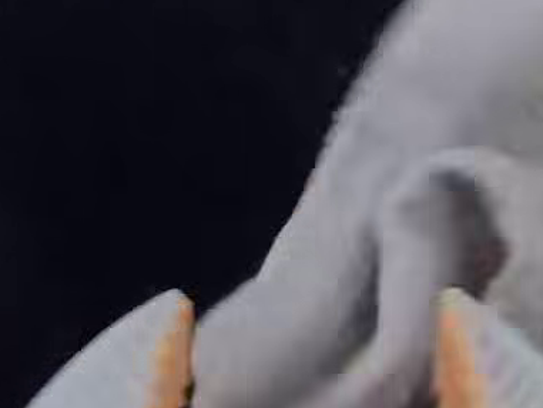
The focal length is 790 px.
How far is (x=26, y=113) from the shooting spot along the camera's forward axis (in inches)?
10.52

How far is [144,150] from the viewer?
9.34 inches

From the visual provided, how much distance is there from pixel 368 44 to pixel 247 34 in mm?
40

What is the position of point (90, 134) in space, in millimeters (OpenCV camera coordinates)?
(-59, -22, 249)

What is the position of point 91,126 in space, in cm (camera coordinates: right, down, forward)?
(-5.9, -2.5, 25.0)

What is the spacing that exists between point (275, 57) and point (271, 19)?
0.01 meters

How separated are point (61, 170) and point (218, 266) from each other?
2.84 inches

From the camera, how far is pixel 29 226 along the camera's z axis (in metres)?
0.25

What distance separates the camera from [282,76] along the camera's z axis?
0.22 metres

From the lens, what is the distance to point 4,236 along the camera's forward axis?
0.827 ft

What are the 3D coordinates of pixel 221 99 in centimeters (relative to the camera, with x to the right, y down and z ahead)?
(-1.5, -3.1, 23.1)

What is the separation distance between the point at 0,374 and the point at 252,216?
10.0cm

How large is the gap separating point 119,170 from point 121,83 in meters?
0.03

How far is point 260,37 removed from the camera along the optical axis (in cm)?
23.3

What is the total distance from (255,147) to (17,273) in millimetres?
91

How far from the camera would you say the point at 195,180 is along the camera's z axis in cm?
22.5

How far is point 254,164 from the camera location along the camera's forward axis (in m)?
0.22

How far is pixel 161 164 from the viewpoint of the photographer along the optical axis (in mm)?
232
